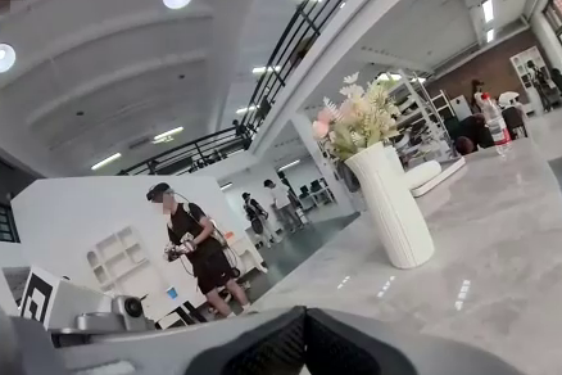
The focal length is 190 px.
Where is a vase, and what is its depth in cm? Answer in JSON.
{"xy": [399, 224], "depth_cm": 32.5}
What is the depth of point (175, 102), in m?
5.788
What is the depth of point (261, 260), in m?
3.734
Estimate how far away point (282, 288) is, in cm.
58.5
